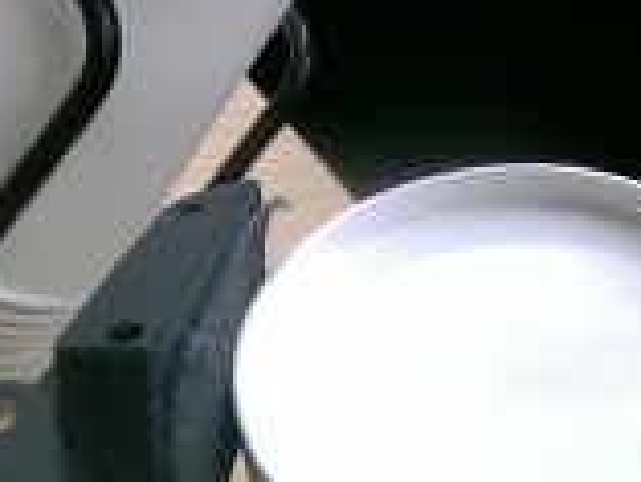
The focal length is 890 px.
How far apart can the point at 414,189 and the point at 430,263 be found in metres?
0.01

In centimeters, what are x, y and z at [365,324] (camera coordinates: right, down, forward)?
(0.5, 0.8, 9.2)

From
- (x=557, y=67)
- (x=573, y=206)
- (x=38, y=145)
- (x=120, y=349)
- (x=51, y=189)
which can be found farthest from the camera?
(x=557, y=67)

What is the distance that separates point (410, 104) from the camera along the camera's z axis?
122.1cm

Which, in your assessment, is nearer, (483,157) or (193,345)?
(193,345)

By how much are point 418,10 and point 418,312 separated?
1.16 m

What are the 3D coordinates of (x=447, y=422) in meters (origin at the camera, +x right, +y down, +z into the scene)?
(0.012, 0.017, 0.081)

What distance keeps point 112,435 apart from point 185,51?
0.416 ft

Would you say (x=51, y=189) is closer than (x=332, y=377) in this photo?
No

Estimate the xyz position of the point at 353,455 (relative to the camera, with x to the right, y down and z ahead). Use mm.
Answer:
(3, 19, 80)

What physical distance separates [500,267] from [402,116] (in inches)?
45.36

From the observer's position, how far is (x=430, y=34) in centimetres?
119.8

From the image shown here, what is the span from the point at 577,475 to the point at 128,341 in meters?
0.04

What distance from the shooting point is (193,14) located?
0.599 ft

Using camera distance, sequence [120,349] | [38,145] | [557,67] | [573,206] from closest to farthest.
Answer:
[120,349], [573,206], [38,145], [557,67]

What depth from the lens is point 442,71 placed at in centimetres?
119.5

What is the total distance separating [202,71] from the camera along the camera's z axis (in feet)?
0.64

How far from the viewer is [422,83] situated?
1.21 m

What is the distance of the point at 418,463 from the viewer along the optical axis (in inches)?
3.09

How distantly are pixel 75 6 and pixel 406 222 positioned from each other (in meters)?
0.10

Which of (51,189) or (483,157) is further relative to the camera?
(483,157)

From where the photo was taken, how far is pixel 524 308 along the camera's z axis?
0.09 metres

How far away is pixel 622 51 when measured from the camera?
1076 millimetres
